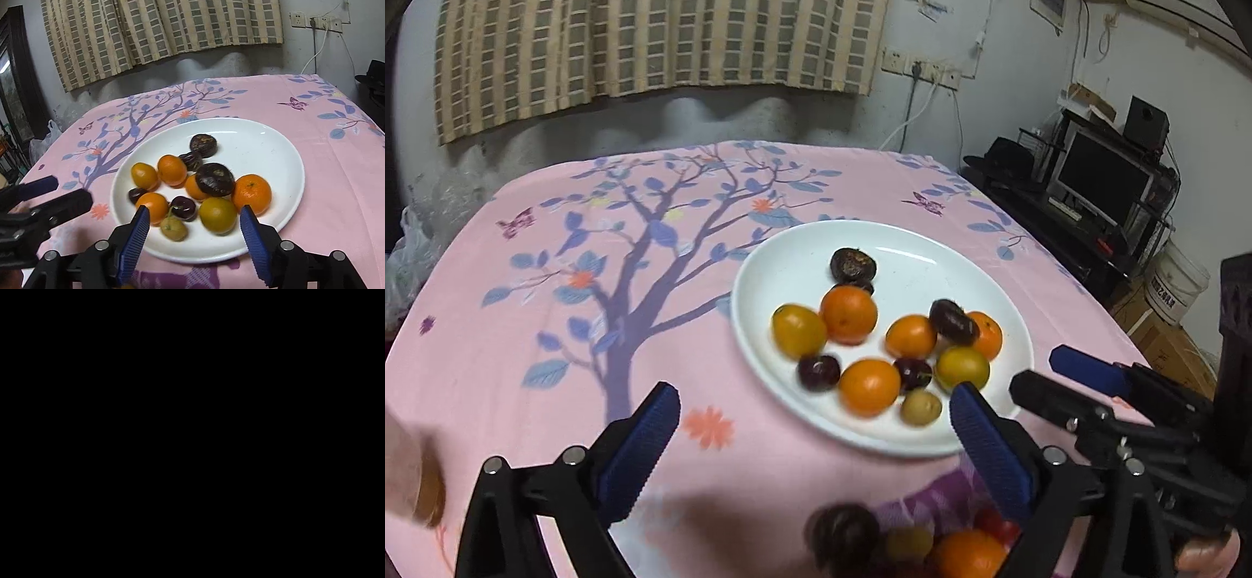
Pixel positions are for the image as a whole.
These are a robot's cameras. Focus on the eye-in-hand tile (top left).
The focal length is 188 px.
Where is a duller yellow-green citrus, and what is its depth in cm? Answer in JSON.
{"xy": [218, 215], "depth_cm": 17.3}
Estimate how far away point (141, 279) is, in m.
0.163
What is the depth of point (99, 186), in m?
0.301
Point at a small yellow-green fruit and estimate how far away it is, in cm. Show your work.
Pixel: (174, 228)
Endpoints: (162, 220), (185, 237)
Size in pixels = √((185 - 162)² + (237 - 220)²) = 29 px
Physical size ≈ 3.0 cm
Distance = focal length × physical size / size in pixels = 188 × 3.0 / 29 = 19.4 cm
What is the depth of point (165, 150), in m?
0.323
